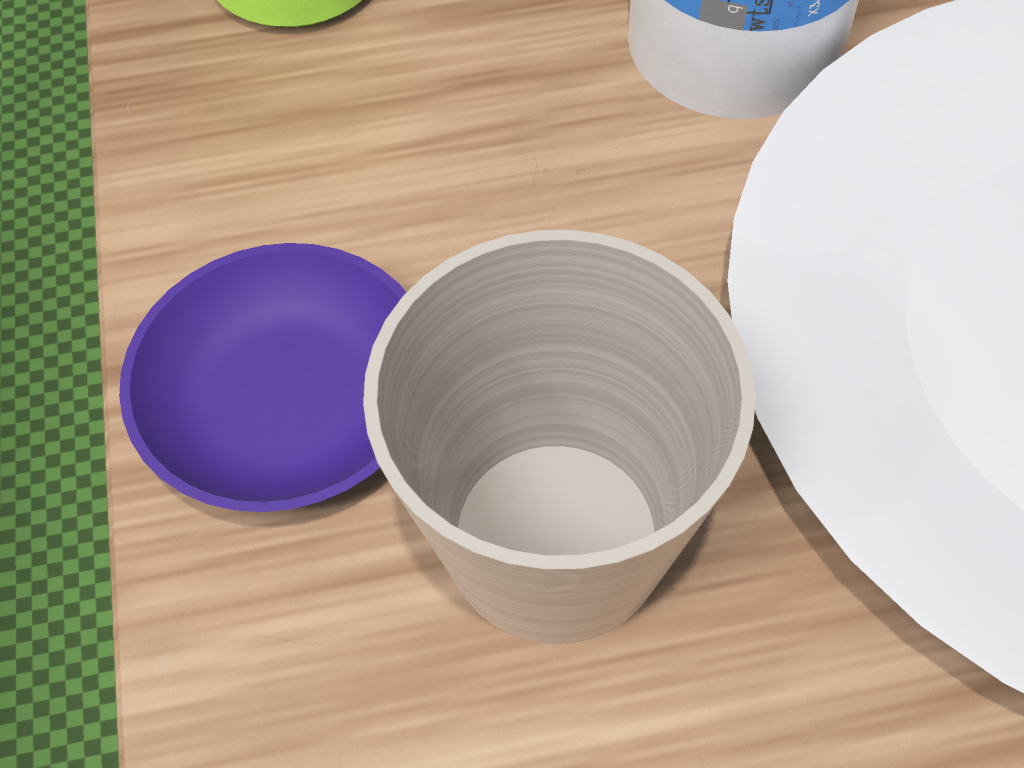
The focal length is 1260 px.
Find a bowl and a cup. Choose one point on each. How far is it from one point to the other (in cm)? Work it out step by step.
Bowl: at (259, 377), depth ≈ 37.6 cm
Cup: at (558, 423), depth ≈ 35.3 cm
Offset in the image plane ≈ 8.9 cm
Depth offset = 37.6 - 35.3 = 2.3 cm
Total distance = √(offset in the image plane² + depth offset²) = √(8.9² + 2.3²) = 9.2 cm
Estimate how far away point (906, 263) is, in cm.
39.0
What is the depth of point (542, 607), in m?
0.293
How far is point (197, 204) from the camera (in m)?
0.414
